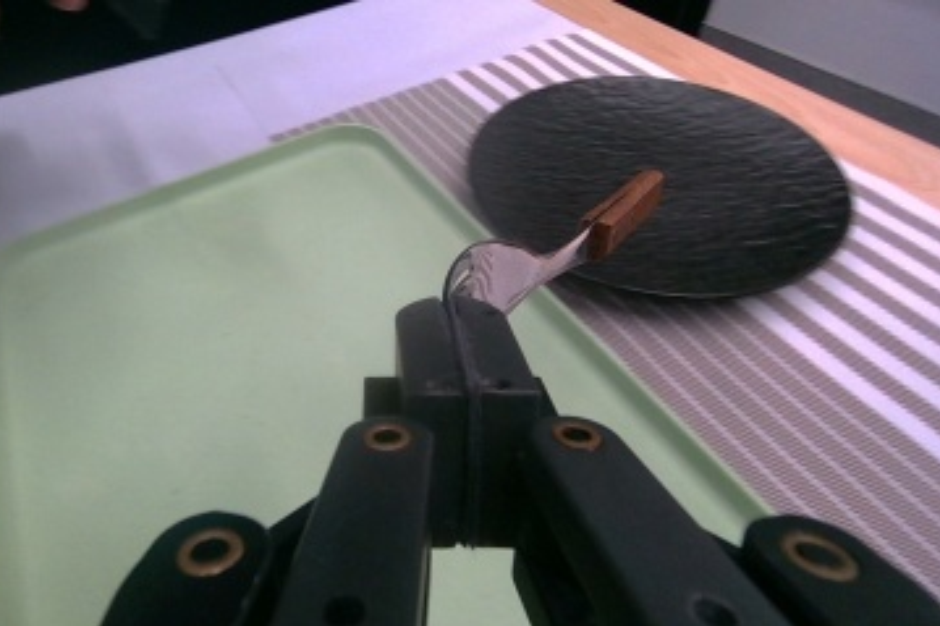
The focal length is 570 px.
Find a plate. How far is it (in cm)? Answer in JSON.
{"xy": [744, 168], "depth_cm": 33.8}
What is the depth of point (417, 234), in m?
0.334
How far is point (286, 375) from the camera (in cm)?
27.6
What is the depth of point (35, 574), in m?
0.222
